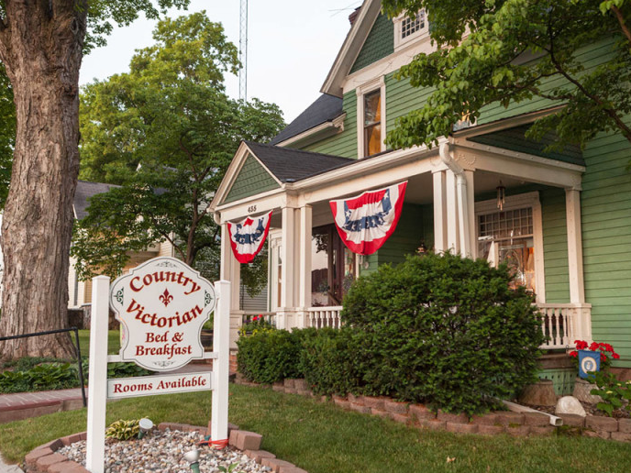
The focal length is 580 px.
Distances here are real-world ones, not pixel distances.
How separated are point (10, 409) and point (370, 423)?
4167 mm

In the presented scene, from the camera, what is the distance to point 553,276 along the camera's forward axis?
31.9 feet

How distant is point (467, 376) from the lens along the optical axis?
19.5 feet

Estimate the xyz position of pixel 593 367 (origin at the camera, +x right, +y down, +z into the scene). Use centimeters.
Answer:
(387, 182, 802)

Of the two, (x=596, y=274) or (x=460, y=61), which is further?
(x=596, y=274)

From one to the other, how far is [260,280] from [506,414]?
17782 mm

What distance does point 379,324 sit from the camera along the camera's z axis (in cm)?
657

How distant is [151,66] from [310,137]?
23340 mm

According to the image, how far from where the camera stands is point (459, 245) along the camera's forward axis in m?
7.96

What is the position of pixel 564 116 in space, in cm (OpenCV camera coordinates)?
(347, -167, 806)

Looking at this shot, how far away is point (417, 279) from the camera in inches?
253

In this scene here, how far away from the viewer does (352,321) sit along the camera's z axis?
703cm

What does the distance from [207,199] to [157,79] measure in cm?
1747

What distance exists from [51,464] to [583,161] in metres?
8.60

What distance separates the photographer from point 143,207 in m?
17.8

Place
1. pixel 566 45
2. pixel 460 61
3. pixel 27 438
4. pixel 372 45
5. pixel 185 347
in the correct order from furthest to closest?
pixel 372 45, pixel 566 45, pixel 460 61, pixel 27 438, pixel 185 347

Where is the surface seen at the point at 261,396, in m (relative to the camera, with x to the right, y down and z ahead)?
(-0.73, 2.18, 7.91)

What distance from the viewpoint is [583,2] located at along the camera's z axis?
705 cm

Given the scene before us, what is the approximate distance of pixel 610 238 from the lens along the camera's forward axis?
8.97 m

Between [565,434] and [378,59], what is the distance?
9.17 m

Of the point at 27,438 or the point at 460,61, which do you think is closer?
the point at 27,438

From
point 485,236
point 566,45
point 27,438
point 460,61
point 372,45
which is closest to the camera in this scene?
point 27,438

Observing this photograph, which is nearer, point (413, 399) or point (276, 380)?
point (413, 399)
